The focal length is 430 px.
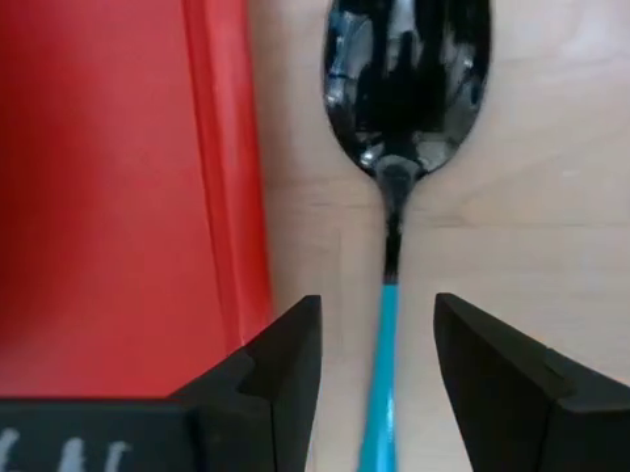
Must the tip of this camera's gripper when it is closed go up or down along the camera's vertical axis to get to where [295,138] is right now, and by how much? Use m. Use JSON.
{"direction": "up", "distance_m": 0.049}

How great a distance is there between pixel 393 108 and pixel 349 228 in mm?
40

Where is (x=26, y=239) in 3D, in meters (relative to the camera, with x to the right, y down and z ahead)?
(-0.099, 0.001, 0.150)

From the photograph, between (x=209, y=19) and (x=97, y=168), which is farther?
(x=97, y=168)

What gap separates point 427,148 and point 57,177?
0.118 metres

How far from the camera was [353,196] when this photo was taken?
0.434ft

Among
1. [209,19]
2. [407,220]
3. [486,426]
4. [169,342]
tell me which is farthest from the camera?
[169,342]

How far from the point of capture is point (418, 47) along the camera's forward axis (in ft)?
0.359

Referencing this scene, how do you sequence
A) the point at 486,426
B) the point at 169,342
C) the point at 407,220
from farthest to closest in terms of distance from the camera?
the point at 169,342 > the point at 407,220 > the point at 486,426

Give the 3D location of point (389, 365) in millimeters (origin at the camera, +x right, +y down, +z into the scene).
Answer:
(26, 44, 144)

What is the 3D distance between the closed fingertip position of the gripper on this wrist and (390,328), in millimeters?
34

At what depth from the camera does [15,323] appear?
160 mm

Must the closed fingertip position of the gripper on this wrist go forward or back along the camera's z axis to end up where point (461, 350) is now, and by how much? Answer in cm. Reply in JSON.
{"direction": "back", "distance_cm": 2.3}

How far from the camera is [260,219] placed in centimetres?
12.7

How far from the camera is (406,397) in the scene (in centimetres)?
15.0

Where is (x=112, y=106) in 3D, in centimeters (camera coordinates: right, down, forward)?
(-6.2, -4.0, 13.3)

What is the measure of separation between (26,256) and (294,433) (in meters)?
0.127

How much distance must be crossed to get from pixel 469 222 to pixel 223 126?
3.07 inches

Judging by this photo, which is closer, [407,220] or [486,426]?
[486,426]

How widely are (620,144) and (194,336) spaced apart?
5.77 inches

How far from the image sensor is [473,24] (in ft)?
0.349

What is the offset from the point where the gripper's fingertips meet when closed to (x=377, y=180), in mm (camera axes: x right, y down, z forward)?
(2, -35, 14)

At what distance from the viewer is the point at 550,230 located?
126 mm

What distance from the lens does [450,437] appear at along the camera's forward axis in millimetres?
152

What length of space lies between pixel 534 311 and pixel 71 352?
16.5cm

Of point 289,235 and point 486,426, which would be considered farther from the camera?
point 289,235

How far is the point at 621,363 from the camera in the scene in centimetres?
13.5
